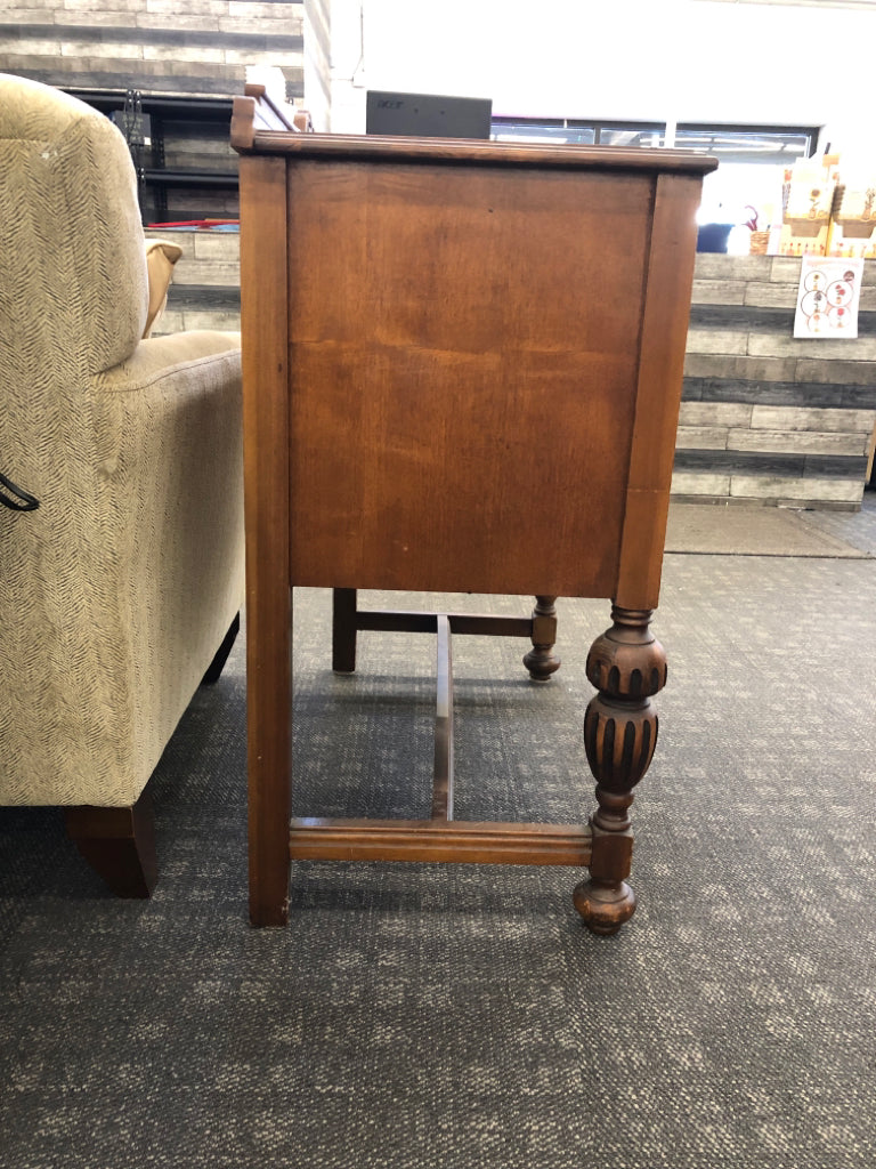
Say the depth of the wooden cabinet at pixel column 460, row 437.
~1.35 m
Say the depth of the cabinet side panel at pixel column 464, row 375.
~1.33 m
Say the depth of the wooden sofa foot at pixel column 118, row 844.
~1.46 m
Say the depth of the carved turned leg at pixel column 618, row 758.
~1.44 m
Say the depth of the cabinet top edge at pixel column 475, row 151.
~1.26 m
